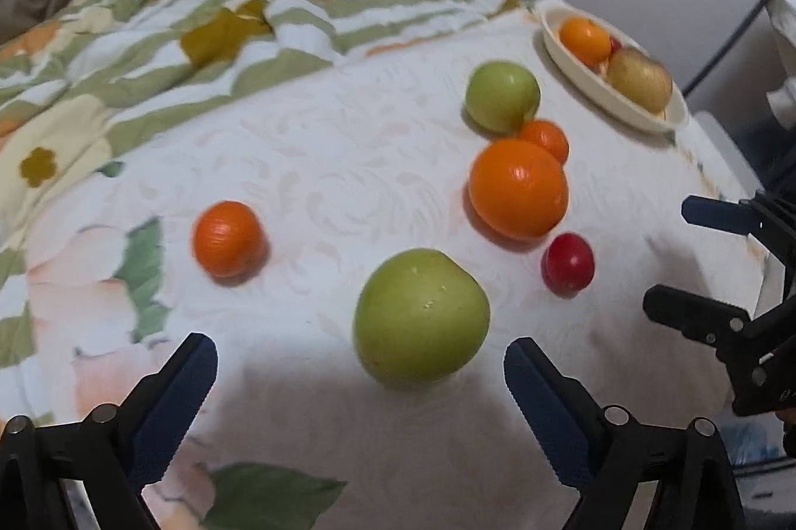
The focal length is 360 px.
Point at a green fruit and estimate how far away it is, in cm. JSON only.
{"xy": [422, 313], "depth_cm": 12.3}
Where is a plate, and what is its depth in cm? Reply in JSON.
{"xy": [552, 13], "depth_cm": 30.6}
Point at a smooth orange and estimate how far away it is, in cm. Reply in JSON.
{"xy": [517, 180], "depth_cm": 16.5}
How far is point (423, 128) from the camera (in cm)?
23.0
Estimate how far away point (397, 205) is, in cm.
20.0
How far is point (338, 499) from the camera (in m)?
0.127
